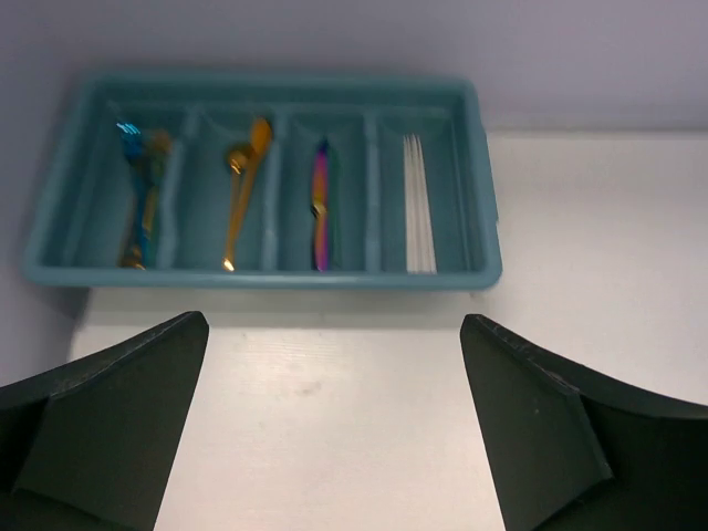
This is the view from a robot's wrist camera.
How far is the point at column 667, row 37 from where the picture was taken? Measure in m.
0.528 m
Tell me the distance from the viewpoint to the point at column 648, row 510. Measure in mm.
62 mm
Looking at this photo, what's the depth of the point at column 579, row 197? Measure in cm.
60.0 cm
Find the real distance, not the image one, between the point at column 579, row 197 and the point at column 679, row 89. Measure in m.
0.209 m
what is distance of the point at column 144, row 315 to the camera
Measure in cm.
52.3 cm
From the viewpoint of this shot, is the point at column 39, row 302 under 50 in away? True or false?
true
